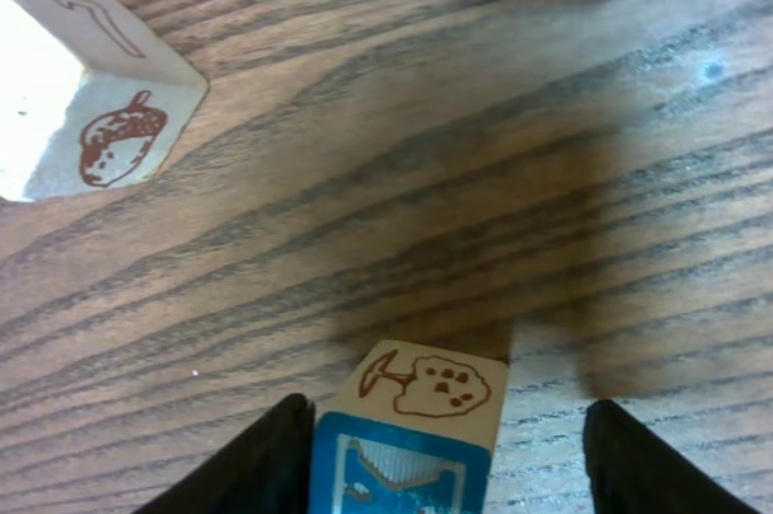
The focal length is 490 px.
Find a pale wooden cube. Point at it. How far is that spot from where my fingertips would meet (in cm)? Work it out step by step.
Where the fingertips would meet: at (460, 424), depth ≈ 9.5 cm
Pale wooden cube: at (407, 430), depth ≈ 8.2 cm
Ahead = object depth − fingertip depth = 8.2 − 9.5 = -1.3 cm
Right of the fingertips ≈ -0.9 cm
Down from the fingertips ≈ -0.4 cm
Total distance = √(ahead² + right² + down²) = √((-1.3)² + (-0.9)² + (-0.4)²) = 1.6 cm
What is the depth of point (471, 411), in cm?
8.9
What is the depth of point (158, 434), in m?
0.130
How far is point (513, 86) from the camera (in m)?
0.096
